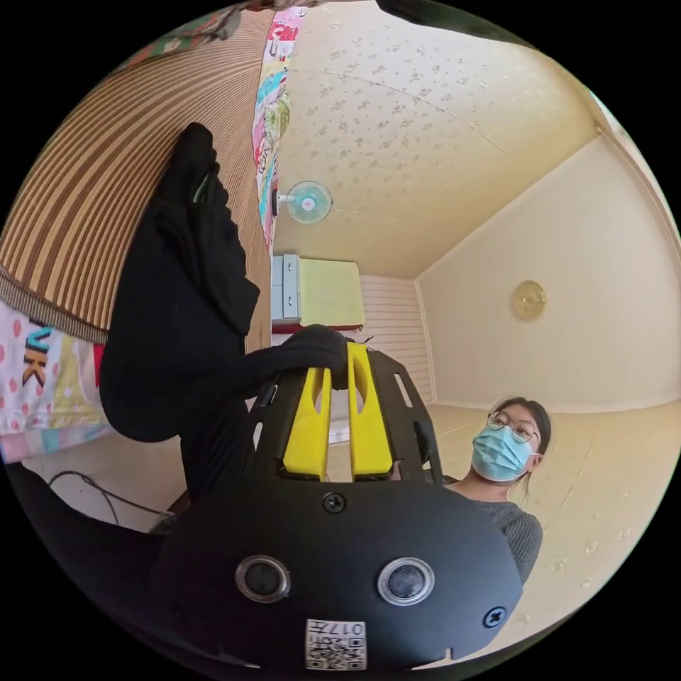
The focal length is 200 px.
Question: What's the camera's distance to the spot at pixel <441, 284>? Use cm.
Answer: about 294 centimetres

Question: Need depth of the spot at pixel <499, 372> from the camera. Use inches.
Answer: about 83 inches

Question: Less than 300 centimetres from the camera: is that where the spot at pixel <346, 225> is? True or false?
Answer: true

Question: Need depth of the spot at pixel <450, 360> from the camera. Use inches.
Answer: about 117 inches

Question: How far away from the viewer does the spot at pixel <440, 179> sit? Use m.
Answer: about 1.35 metres

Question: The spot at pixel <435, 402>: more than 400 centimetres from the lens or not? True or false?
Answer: false

